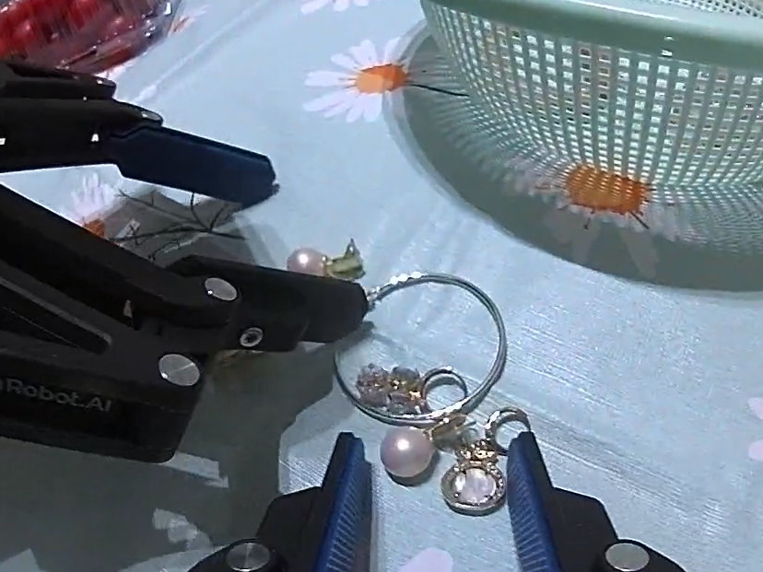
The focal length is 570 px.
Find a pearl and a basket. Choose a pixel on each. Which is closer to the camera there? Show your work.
Pearl: pixel (405, 451), depth ≈ 12.7 cm
Basket: pixel (666, 23), depth ≈ 9.5 cm
Compare the depths: 9.5 < 12.7
Answer: basket
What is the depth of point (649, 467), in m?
0.12
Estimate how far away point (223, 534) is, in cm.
11.7
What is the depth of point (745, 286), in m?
0.14
